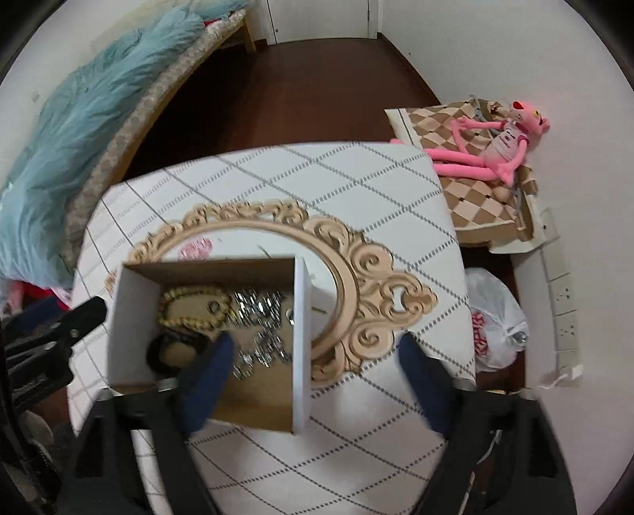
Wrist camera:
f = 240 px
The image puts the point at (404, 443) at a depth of 171mm.
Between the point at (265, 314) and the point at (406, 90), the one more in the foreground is the point at (265, 314).
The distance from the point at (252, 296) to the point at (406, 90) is 1411mm.
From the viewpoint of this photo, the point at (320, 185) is 267mm away.
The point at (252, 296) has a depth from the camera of 224mm.
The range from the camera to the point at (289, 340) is 213mm.
